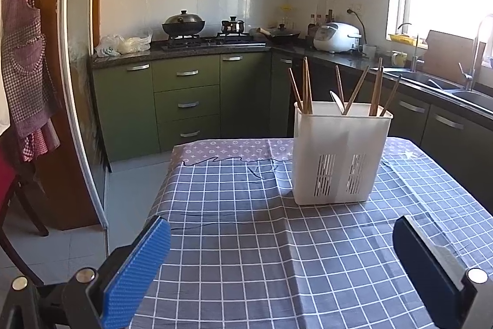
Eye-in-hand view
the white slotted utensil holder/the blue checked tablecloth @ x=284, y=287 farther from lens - the white slotted utensil holder
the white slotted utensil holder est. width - 0.140 m
